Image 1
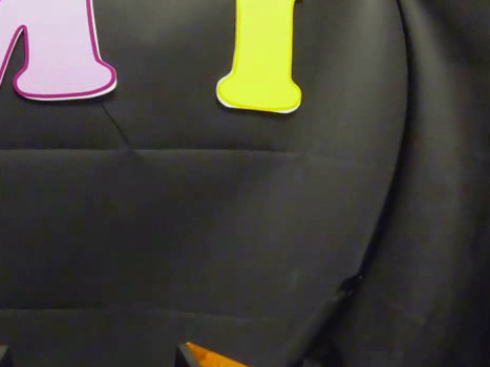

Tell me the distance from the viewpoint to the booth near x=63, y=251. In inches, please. That's 19.0 inches.
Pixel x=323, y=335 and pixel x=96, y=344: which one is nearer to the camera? Looks like pixel x=96, y=344.
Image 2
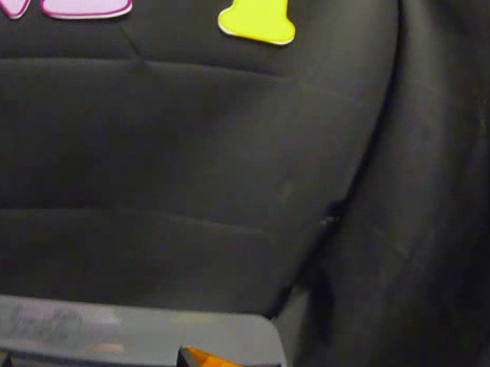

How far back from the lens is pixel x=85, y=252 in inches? 22.5 inches from the camera.
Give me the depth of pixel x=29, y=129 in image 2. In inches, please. Depth: 17.7 inches.
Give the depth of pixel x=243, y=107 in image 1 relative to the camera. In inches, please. I'd estimate 20.8 inches.
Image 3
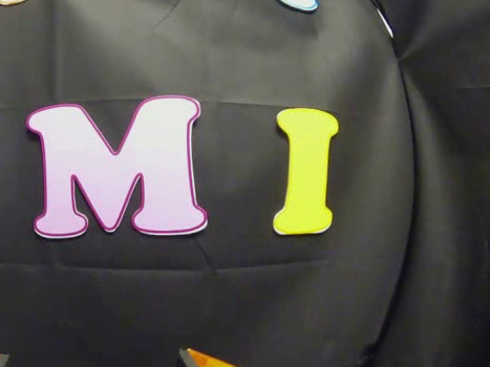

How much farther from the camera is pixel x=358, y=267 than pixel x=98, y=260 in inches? About 5.0 inches further away.
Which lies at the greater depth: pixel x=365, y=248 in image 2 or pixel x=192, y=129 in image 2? The more distant is pixel x=365, y=248 in image 2.
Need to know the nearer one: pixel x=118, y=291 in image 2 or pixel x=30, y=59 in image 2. Pixel x=30, y=59 in image 2 is nearer the lens.
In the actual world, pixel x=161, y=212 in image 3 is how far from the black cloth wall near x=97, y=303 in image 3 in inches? I'd say 7.9 inches.
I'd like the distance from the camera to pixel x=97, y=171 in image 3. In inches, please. Estimated at 18.9 inches.
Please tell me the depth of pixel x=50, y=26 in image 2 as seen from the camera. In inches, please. About 15.5 inches.
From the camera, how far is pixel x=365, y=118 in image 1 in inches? Roughly 24.5 inches from the viewpoint.
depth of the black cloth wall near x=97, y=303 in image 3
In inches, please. Estimated at 18.8 inches.
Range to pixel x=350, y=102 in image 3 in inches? I'd estimate 24.5 inches.
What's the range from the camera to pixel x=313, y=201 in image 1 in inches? Roughly 24.4 inches from the viewpoint.
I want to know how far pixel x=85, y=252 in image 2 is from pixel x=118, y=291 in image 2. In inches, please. I'd say 5.1 inches.
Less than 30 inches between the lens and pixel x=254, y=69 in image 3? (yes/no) Yes.
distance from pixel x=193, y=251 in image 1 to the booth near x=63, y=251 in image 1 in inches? roughly 8.5 inches
